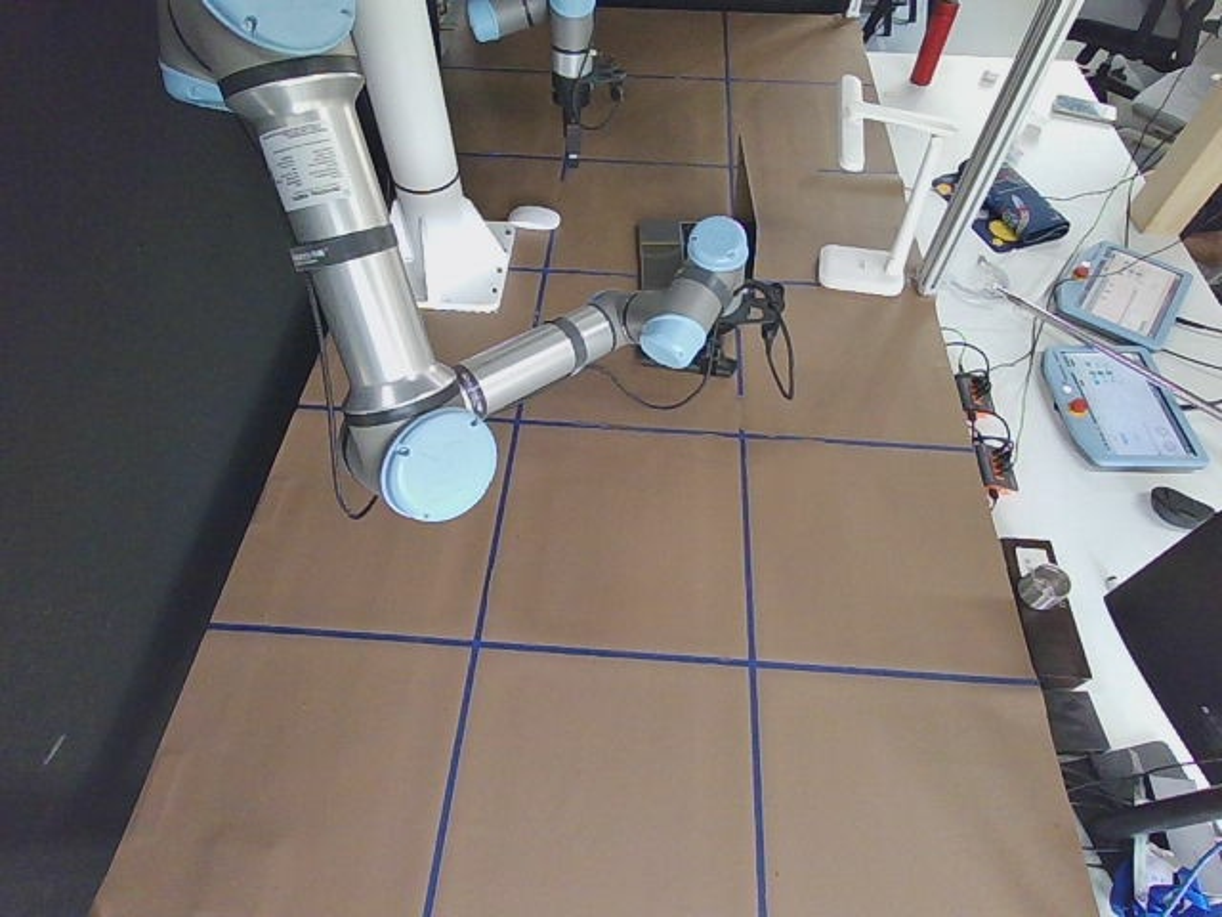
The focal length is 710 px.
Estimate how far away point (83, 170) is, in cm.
82.1
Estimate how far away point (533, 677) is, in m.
0.999
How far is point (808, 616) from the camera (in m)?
1.050
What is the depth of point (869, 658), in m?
1.014
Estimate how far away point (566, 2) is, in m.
1.188
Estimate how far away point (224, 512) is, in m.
1.240
